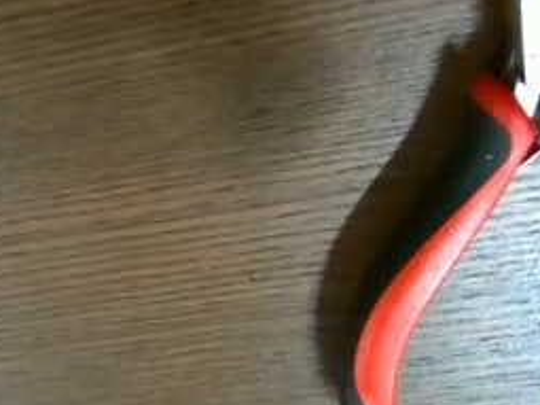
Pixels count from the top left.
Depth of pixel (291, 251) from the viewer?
0.143 m
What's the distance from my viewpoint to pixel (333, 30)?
0.122 m
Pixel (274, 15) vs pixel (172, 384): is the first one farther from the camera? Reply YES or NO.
NO
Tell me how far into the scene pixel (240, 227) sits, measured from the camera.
0.140 m
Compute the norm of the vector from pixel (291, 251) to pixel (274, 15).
0.048 m
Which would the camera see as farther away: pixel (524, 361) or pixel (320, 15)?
pixel (524, 361)
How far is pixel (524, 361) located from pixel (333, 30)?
0.089 m
